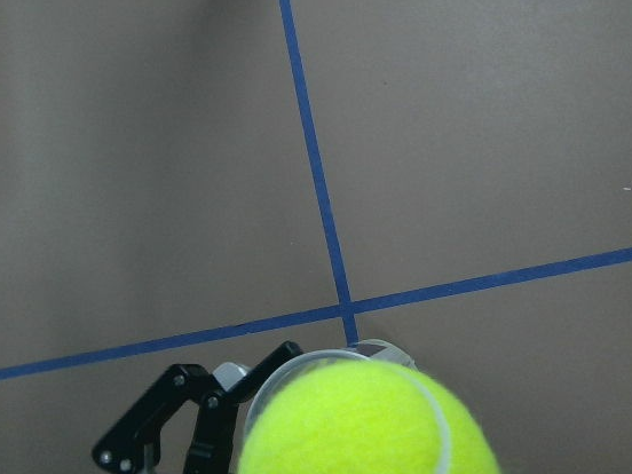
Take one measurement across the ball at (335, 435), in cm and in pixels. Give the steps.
Actual size ≈ 6.5 cm
Endpoints: (247, 435), (483, 435)
Apparent size = 483 − 247 = 236 px
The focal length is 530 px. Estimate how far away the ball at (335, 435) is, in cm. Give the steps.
Depth = focal length × actual size ÷ apparent size = 530 × 6.5 ÷ 236 = 14.6 cm
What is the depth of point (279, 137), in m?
0.48
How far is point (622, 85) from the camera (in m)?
0.42
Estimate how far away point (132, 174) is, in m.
0.50
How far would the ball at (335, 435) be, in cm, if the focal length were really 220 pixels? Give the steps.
Depth = focal length × actual size ÷ apparent size = 220 × 6.5 ÷ 236 = 6.1 cm
